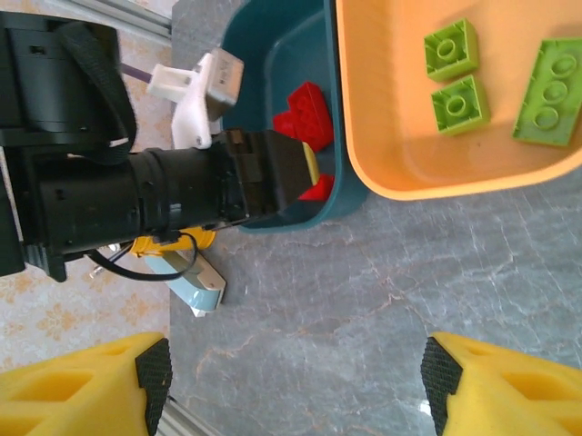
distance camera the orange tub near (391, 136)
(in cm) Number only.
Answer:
29.8
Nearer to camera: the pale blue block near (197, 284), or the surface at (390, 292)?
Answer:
surface at (390, 292)
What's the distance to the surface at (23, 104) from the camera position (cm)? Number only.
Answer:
16.6
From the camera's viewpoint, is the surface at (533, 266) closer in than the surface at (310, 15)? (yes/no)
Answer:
Yes
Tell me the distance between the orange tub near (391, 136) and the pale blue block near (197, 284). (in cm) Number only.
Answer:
32.1
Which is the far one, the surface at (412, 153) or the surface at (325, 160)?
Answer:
surface at (325, 160)
